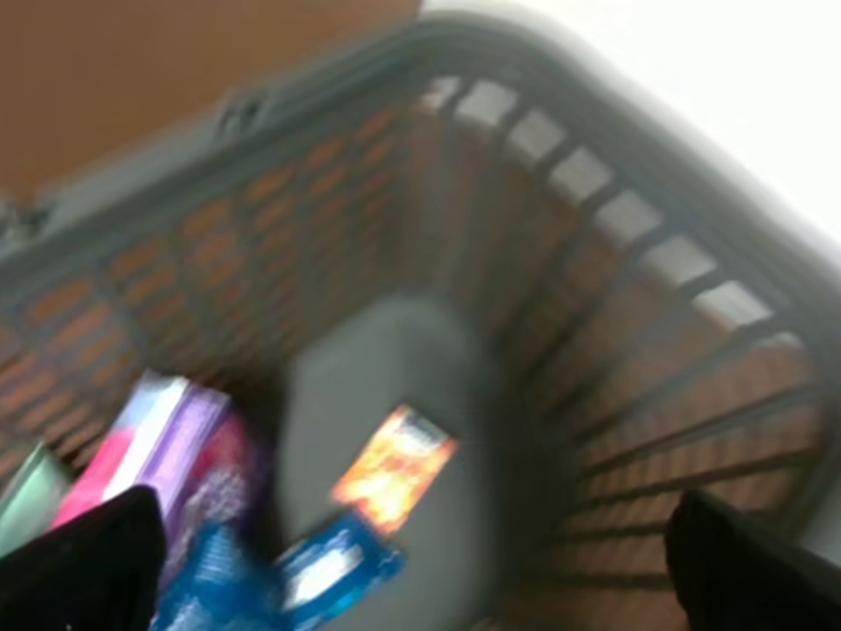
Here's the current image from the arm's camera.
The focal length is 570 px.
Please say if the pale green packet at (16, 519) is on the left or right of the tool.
left
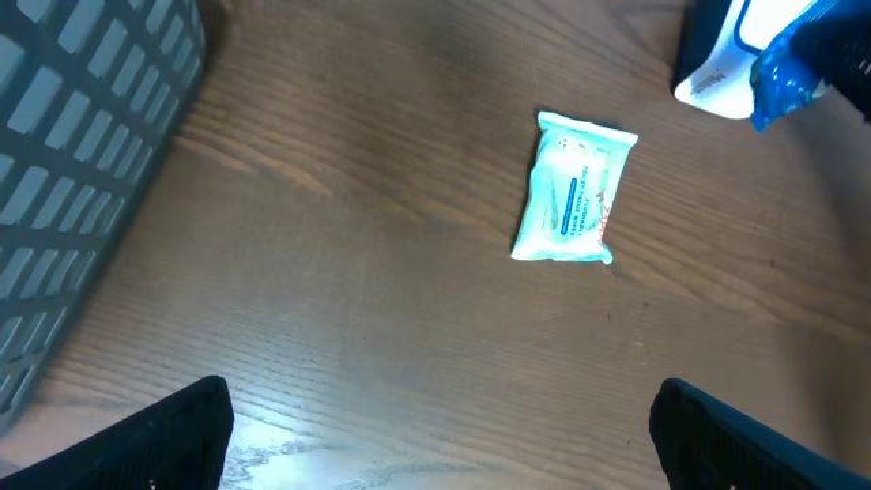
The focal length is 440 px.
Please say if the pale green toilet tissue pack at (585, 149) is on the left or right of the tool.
right
